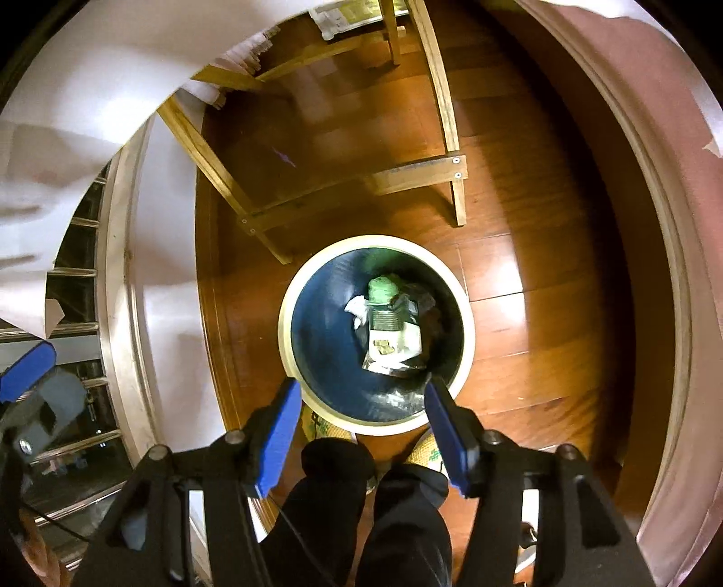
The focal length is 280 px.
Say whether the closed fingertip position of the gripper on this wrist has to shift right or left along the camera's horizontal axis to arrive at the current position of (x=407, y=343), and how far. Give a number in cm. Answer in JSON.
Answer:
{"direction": "right", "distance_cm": 7.1}

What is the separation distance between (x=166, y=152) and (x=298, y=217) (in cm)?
45.8

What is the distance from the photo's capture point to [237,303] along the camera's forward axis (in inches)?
26.16

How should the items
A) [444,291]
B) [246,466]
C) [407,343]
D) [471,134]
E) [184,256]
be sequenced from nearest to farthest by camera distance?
1. [246,466]
2. [444,291]
3. [407,343]
4. [471,134]
5. [184,256]

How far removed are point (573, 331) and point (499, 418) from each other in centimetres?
24.4

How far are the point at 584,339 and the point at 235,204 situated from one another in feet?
2.462

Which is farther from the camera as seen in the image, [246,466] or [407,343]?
[407,343]

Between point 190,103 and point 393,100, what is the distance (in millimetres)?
628

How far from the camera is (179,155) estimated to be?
539 millimetres

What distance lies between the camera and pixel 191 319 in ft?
1.875

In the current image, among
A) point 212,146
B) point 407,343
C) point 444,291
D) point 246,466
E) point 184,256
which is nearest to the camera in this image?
point 246,466

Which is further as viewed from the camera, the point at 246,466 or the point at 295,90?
the point at 295,90

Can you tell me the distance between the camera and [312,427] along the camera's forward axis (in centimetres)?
56.2

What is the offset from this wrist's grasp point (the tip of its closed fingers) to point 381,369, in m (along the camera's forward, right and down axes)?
(0.337, 0.031, 0.064)

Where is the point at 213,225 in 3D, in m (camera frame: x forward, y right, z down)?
(0.668, -0.415, -0.237)

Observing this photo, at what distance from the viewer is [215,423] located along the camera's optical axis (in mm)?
573

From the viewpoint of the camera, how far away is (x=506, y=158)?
47.7 centimetres

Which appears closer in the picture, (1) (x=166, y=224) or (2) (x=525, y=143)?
(2) (x=525, y=143)

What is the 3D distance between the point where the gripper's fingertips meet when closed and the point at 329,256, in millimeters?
230

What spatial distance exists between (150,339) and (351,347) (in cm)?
41.8

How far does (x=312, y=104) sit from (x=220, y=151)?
1.086ft

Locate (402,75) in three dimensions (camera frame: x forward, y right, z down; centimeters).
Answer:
(53.0, 10.7, -62.2)

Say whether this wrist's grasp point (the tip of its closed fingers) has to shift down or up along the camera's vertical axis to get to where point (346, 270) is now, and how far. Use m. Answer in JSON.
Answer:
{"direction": "up", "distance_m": 0.095}

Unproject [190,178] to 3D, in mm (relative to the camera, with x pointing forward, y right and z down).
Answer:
(587, -471, -362)

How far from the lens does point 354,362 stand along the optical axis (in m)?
0.502

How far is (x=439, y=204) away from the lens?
1.718 ft

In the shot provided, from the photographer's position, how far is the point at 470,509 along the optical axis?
52.1cm
